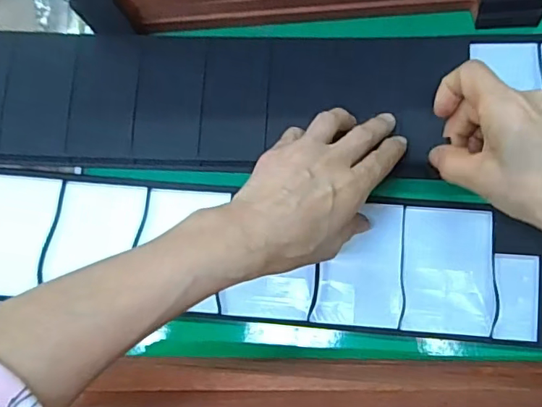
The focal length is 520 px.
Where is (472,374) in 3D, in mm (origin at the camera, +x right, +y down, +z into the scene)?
(125, 106, 307)

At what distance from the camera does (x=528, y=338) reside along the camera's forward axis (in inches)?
13.45

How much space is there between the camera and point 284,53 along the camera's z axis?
0.397 metres

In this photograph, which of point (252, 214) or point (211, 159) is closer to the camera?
point (252, 214)

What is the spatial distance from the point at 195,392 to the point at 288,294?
11.2cm

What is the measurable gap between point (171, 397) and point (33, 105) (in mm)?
249

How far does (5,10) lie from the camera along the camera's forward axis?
467 mm

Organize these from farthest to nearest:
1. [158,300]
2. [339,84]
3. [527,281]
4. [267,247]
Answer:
[339,84]
[527,281]
[267,247]
[158,300]

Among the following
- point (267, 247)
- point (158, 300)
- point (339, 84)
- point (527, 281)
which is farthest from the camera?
point (339, 84)

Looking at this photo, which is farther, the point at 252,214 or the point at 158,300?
the point at 252,214

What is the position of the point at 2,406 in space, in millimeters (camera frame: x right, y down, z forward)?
(-95, 73, 198)

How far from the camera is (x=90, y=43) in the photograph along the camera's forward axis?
42.2 centimetres

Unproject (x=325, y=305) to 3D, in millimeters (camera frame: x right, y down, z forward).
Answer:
(40, 74, 370)

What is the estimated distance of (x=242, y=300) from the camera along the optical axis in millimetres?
384

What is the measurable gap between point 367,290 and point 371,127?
4.58 inches

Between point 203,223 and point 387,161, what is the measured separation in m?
0.129

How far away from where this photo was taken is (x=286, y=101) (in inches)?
15.27

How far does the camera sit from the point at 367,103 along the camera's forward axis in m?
0.377

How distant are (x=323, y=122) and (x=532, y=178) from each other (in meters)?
0.134

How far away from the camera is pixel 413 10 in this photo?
410 mm

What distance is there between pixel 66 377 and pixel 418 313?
23.2cm

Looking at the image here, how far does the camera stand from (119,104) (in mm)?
405

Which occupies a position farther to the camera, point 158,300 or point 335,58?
point 335,58
